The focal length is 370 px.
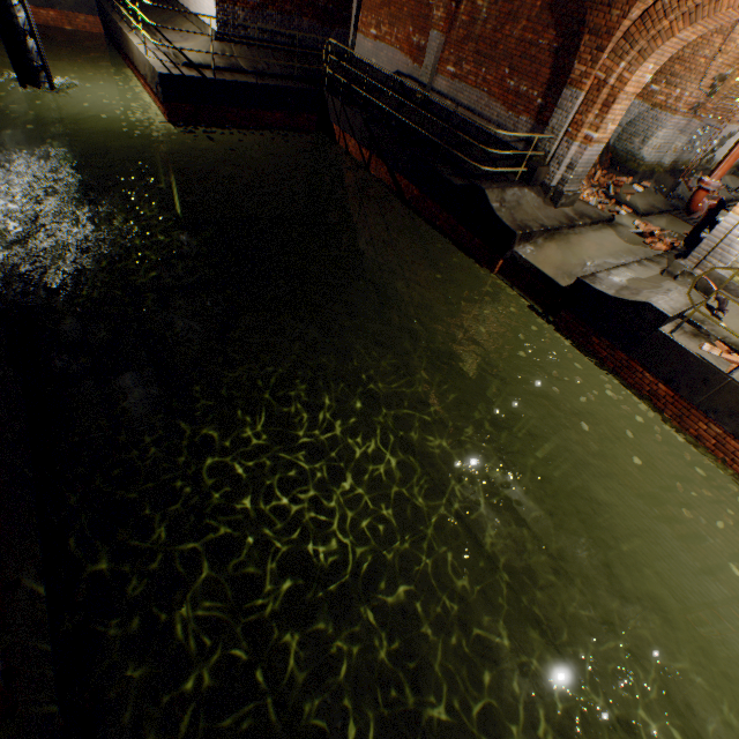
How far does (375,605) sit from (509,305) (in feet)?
23.9

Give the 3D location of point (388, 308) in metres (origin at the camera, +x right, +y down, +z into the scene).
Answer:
(0.65, -2.06, 12.58)

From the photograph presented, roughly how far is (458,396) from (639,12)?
345 inches

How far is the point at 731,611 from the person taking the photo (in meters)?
6.77

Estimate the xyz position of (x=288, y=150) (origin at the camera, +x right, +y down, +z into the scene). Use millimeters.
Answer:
(-2902, -7800, 13172)

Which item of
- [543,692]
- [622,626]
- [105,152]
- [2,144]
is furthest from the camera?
[105,152]

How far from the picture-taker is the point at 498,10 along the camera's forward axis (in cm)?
932

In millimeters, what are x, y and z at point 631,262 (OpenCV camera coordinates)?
(5911, -2414, 8352)

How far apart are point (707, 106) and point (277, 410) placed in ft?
51.6

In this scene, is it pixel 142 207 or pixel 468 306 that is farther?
pixel 142 207

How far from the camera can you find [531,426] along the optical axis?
930 centimetres

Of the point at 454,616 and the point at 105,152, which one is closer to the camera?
the point at 454,616

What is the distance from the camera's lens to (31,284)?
9930 mm

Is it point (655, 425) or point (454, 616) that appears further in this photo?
point (454, 616)

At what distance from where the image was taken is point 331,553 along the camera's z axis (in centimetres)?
776

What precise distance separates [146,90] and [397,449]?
14.0 metres

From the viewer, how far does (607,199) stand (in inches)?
461

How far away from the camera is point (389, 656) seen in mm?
6926

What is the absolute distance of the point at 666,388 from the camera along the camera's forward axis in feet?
21.7

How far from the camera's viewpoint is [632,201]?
11602 millimetres

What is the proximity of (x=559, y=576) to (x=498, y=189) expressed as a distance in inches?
350

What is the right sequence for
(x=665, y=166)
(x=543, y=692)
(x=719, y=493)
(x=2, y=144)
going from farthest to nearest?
(x=2, y=144), (x=665, y=166), (x=543, y=692), (x=719, y=493)

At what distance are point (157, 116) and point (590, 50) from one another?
12131 mm
